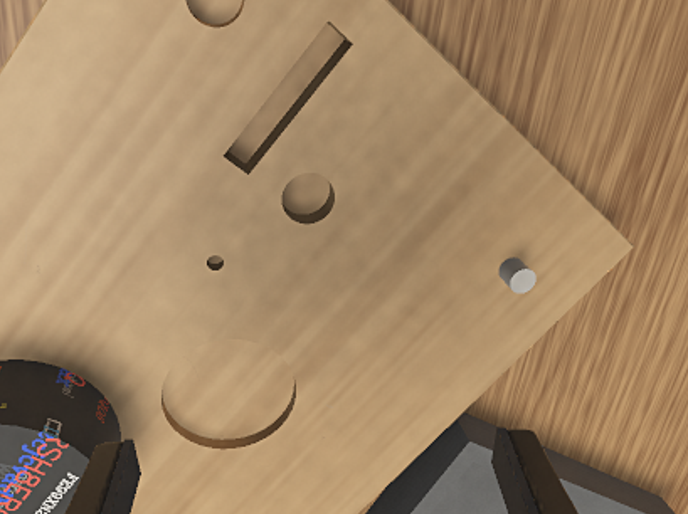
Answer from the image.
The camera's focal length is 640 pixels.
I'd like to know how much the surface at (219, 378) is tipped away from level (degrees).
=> 0
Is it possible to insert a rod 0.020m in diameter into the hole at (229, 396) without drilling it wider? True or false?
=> True
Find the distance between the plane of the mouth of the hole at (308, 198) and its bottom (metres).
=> 0.007
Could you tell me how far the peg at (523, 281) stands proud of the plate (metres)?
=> 0.007
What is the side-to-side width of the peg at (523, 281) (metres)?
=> 0.007
